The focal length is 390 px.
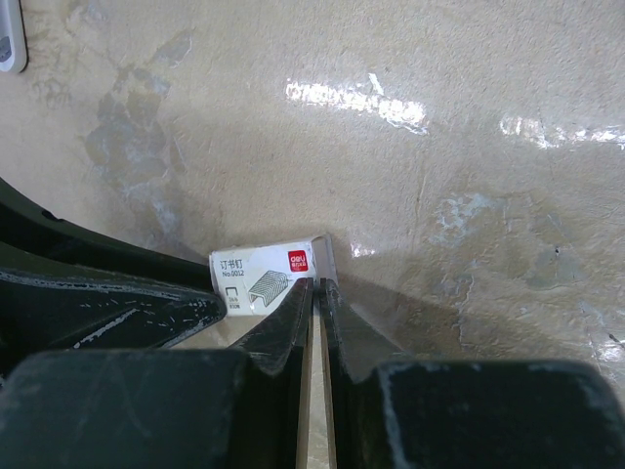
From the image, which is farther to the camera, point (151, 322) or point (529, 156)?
point (151, 322)

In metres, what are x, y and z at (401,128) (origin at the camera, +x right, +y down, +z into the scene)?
(0.030, -0.041, 0.141)

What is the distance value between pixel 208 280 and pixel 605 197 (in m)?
0.166

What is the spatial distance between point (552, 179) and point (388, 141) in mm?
56

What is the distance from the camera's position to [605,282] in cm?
11.4

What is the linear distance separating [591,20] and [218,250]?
0.158 metres

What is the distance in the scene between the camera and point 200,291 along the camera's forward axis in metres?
0.169

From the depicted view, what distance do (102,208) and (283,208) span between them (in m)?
0.148

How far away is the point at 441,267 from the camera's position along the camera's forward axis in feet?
0.457

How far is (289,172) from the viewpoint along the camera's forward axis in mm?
169

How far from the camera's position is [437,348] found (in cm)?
14.4

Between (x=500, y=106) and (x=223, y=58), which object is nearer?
(x=500, y=106)

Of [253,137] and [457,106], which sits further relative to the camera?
[253,137]

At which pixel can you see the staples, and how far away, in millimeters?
(265,278), 162 millimeters

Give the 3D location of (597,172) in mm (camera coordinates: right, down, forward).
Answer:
(82, -20, 112)

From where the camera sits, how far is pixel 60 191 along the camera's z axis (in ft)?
0.901

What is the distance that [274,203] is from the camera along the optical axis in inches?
6.90

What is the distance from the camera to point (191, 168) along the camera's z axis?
0.658ft
